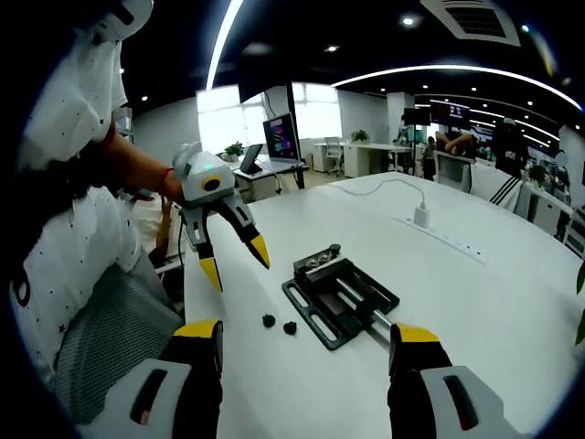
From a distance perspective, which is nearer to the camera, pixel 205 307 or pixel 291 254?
pixel 205 307

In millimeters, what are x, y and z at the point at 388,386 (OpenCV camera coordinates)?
(102, 179, 155)

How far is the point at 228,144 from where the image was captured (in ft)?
12.66

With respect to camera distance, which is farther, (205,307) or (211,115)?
(211,115)

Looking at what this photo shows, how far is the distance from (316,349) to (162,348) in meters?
0.23

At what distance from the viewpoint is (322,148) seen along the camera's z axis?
167.06 inches

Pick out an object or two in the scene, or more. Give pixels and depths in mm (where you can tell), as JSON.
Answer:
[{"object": "square ceiling air vent", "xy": [475, 13]}, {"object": "lit computer monitor", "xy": [281, 135], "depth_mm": 864}]

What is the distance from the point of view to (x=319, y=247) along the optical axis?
437 mm

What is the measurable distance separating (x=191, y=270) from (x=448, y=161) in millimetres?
2037

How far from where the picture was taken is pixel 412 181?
2.956ft

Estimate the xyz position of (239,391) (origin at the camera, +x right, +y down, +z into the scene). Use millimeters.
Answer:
(-74, 191, 166)

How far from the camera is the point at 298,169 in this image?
867mm

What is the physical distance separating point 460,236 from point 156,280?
735 mm

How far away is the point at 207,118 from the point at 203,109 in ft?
0.83

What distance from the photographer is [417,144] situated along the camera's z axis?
135.28 inches

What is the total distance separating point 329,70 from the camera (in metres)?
3.23

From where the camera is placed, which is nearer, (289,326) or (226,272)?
(289,326)

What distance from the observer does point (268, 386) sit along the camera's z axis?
175 mm
